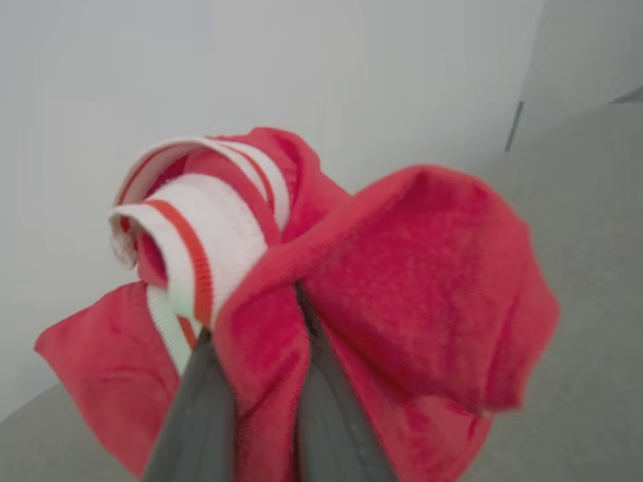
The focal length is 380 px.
Question: Depth of the spot at x=606, y=147 from the viewer?
Answer: 59.5 centimetres.

Question: How much distance separates the camera from the spot at x=353, y=19?
Answer: 42.1 centimetres.

Question: Given 45 centimetres, is the spot at x=113, y=23 nearer the camera than that?
Answer: Yes.

Question: Could you figure out which of the spot at x=121, y=50 and the spot at x=435, y=104 is farther away?
Answer: The spot at x=435, y=104.

Question: What is the distance between the camera and the spot at x=363, y=151?
Answer: 57.0 centimetres.

Question: Camera distance of the spot at x=10, y=343?
Answer: 50.1 centimetres.

